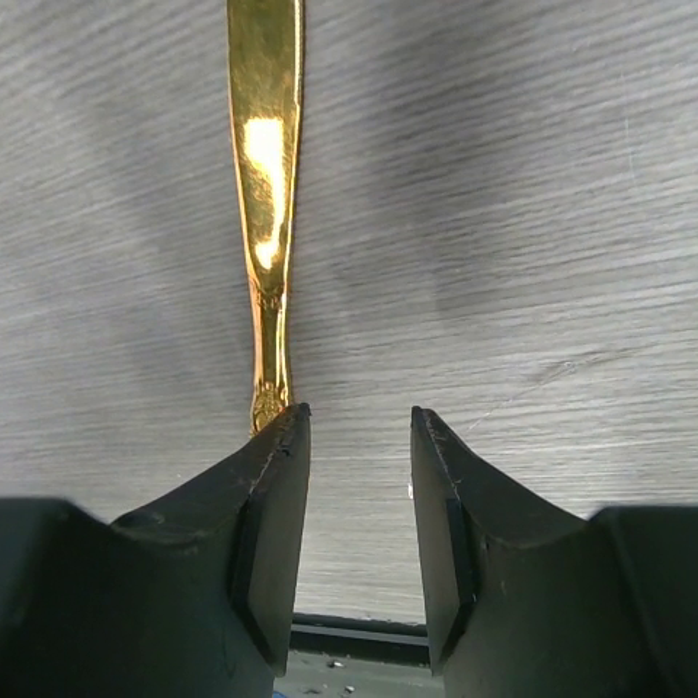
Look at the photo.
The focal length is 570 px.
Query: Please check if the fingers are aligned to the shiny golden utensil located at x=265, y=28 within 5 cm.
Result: Nope.
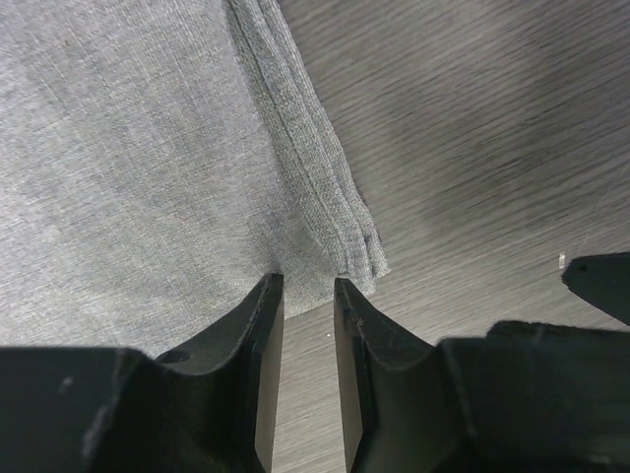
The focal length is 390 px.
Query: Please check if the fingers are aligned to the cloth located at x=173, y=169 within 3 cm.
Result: Nope.
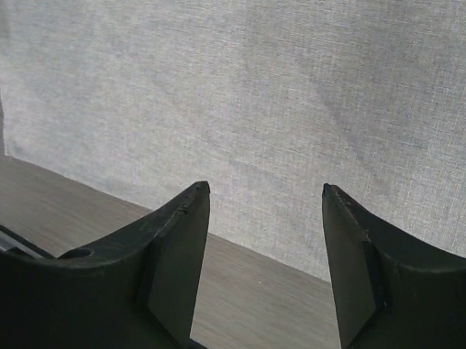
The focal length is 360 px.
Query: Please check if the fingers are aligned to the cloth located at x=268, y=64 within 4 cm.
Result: Yep.
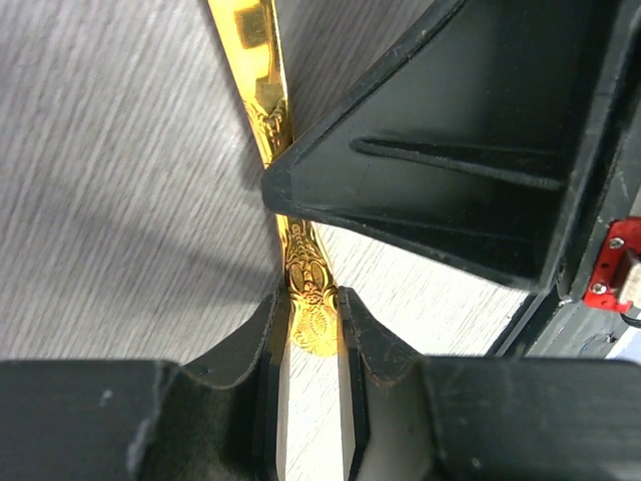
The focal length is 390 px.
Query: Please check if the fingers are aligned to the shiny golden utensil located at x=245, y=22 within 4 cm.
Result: Nope.
